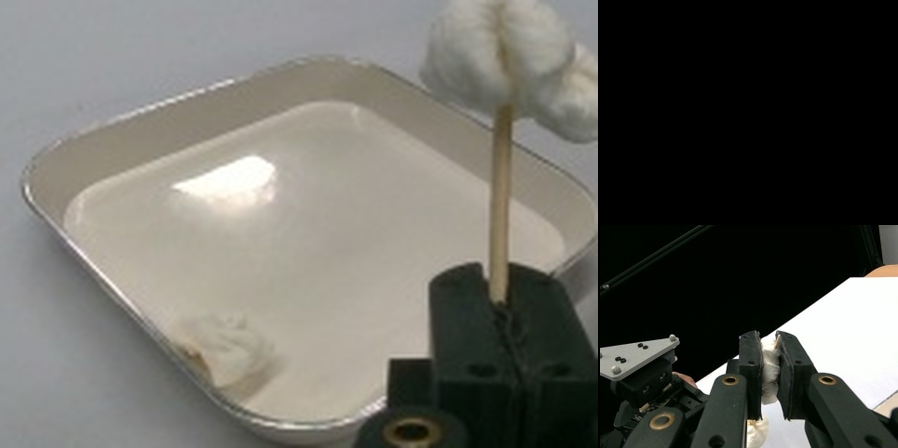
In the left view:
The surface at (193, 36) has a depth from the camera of three hundred fifty-nine millimetres.
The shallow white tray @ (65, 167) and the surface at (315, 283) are ninety-four millimetres apart.
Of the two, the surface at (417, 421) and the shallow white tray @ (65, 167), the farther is the shallow white tray @ (65, 167).
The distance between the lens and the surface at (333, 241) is two hundred thirty-eight millimetres.
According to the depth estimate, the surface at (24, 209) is two hundred fifty-three millimetres from the camera.
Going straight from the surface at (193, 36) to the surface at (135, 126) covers one hundred eleven millimetres.
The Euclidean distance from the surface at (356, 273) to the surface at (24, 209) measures one hundred fifteen millimetres.
